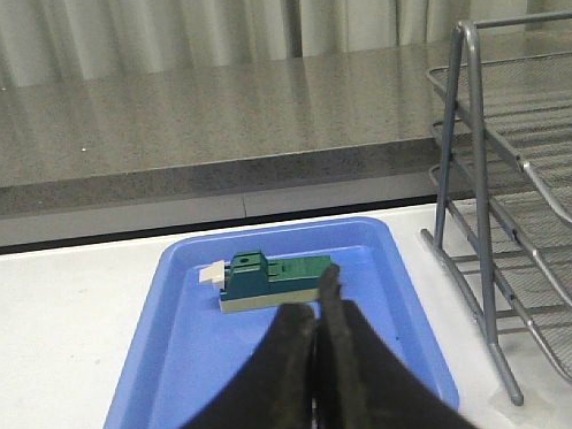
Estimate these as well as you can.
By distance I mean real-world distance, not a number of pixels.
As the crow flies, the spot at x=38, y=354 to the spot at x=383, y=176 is 44 centimeters.
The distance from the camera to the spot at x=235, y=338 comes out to 54 centimeters.
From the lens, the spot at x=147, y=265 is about 69 centimeters away.
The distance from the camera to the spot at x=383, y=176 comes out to 73 centimeters.
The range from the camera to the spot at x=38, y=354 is 57 centimeters.
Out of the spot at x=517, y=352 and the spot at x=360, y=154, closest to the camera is the spot at x=517, y=352.
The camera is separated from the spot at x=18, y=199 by 73 centimeters.
